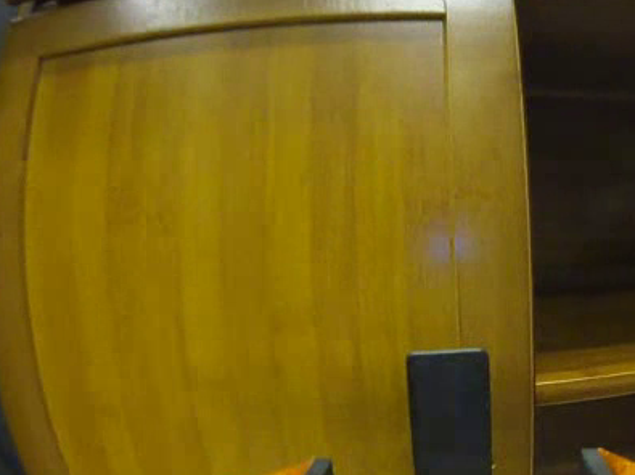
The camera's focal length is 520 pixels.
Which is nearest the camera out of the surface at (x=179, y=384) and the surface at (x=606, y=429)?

Should be the surface at (x=179, y=384).

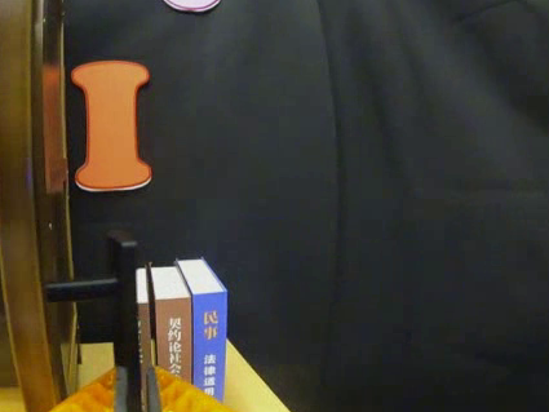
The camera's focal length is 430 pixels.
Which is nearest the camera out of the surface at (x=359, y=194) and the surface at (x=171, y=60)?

Should be the surface at (x=171, y=60).

